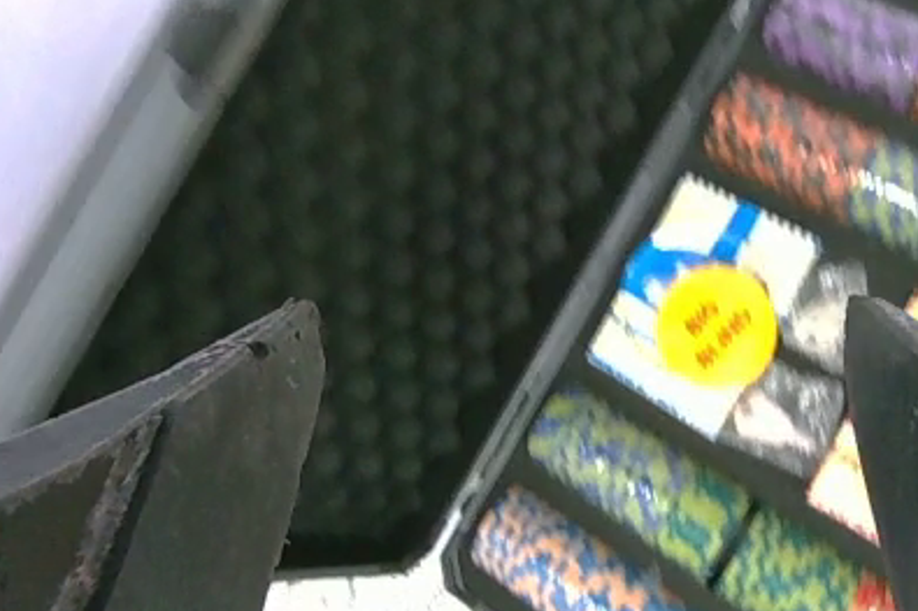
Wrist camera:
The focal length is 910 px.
The straight-line distance between the gripper tips and the case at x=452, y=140 is 18.6 centimeters.
